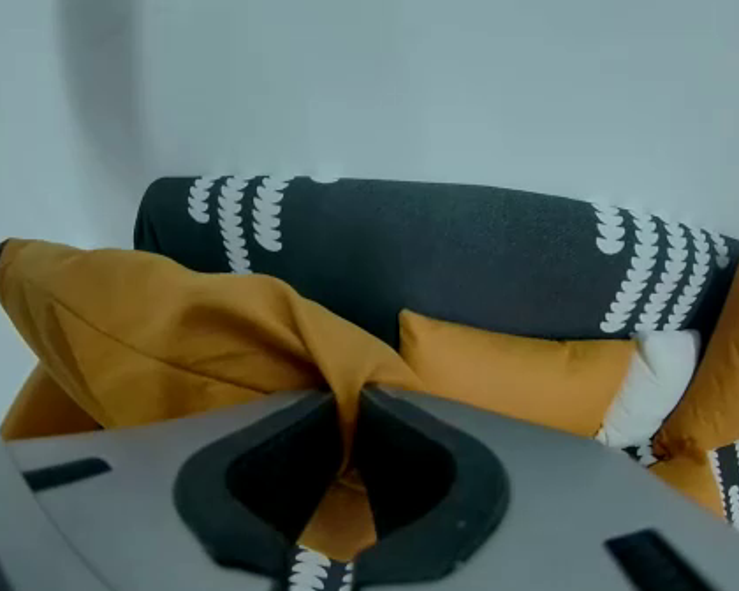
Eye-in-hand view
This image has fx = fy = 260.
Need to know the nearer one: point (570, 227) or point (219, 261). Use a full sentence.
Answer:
In the depth comparison of point (570, 227) and point (219, 261), the closer one is point (570, 227).
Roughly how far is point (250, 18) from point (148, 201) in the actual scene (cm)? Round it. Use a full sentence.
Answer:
Going straight from point (250, 18) to point (148, 201) covers 38 centimetres.
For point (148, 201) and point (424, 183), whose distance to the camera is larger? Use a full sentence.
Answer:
Measured from the camera, the farther of point (148, 201) and point (424, 183) is point (148, 201).
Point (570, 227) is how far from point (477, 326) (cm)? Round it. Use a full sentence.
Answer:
The actual distance between point (477, 326) and point (570, 227) is close to 18 centimetres.
